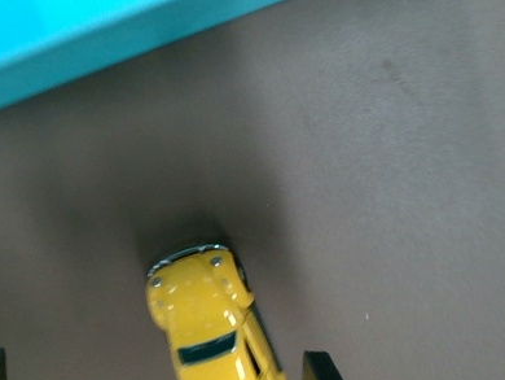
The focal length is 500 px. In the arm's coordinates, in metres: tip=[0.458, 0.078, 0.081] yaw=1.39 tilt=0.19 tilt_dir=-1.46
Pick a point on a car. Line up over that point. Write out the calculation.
Car: pixel (222, 356)
Going straight down, the gripper lands at: (190, 290)
Offset right in the image: about 0.016 m
Offset up in the image: about -0.025 m
Image right, in the arm's axes = (cos(yaw), sin(yaw)) = (cos(1.39), sin(1.39)) = (0.180, 0.984)
Image up, in the arm's axes = (-sin(yaw), cos(yaw)) = (-0.984, 0.180)
Move = offset right * image right + offset up * image up = 0.016 * (0.180, 0.984) + (-0.025) * (-0.984, 0.180) = (0.027, 0.011) m
Goal = tip + move = (0.458, 0.078) + (0.027, 0.011) = (0.485, 0.089) m
Length of the move = sqrt(0.027^2 + 0.011^2) = 0.029 m
Lined up before the move (within 0.02 m)? 0.029 >= 0.02, so no
